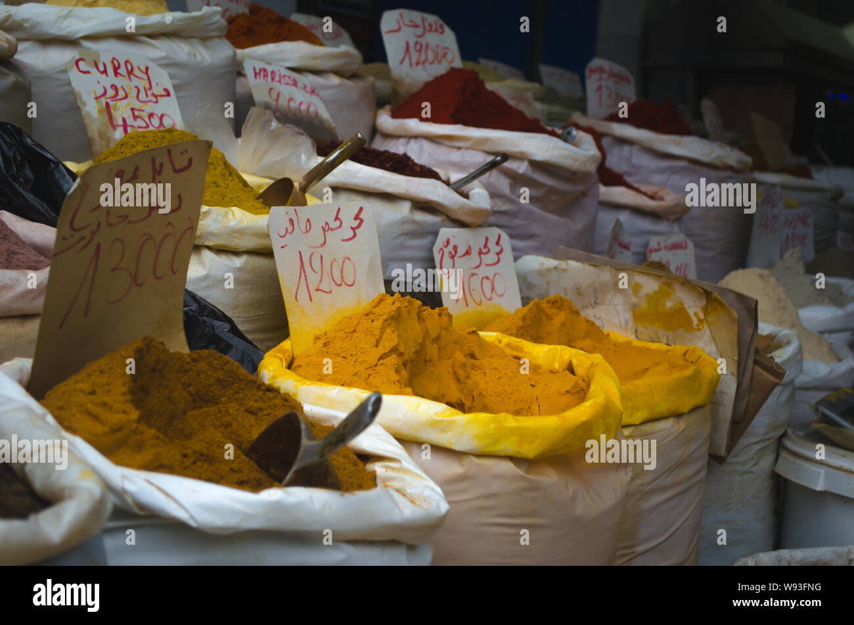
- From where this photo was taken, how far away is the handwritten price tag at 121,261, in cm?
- 127.2 cm
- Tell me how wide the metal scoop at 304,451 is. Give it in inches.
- 3.1 in
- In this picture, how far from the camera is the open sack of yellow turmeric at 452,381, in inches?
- 58.1 in
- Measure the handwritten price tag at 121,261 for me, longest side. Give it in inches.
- 12.3 in
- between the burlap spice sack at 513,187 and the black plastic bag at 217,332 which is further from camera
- The burlap spice sack
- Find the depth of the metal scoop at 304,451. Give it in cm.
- 110.9 cm
